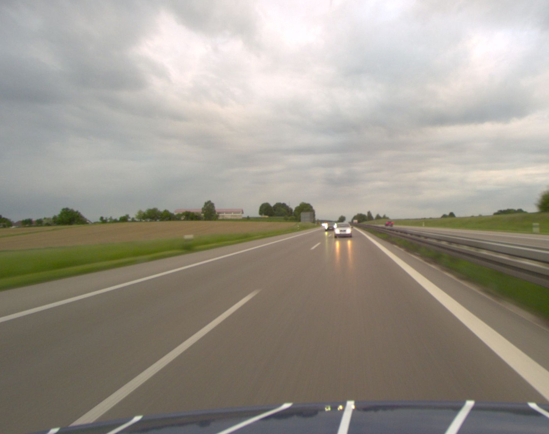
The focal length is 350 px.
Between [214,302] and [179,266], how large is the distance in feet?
25.7

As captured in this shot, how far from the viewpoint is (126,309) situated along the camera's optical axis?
26.2ft

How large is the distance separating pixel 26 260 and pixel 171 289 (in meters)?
7.95

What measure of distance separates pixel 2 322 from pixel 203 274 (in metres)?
5.49

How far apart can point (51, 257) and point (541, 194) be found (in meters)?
58.6

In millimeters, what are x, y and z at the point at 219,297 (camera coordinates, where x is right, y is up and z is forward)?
(-1133, -1847, 8549)

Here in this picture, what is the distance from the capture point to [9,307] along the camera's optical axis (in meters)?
9.20

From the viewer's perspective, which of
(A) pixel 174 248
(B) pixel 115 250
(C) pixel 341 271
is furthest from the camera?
(A) pixel 174 248

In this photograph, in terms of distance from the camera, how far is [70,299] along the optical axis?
980cm

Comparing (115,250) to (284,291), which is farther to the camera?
(115,250)

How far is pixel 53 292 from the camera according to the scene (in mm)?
10999

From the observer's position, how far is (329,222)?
59.6 m

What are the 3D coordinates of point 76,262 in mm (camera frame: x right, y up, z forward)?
(-7637, -1836, 16395)

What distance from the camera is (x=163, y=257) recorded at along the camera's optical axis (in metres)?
19.1

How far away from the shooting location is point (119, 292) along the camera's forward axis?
10176 millimetres

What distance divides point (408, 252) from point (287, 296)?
1048 cm

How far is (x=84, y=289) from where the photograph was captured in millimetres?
11147

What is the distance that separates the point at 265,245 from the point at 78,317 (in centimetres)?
1873

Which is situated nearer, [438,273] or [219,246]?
[438,273]

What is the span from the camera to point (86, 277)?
13.7 metres

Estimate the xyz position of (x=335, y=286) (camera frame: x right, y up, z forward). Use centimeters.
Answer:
(161, -176, 882)

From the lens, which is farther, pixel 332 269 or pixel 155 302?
pixel 332 269

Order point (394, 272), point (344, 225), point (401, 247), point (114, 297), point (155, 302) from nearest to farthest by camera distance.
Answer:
point (155, 302)
point (114, 297)
point (394, 272)
point (401, 247)
point (344, 225)
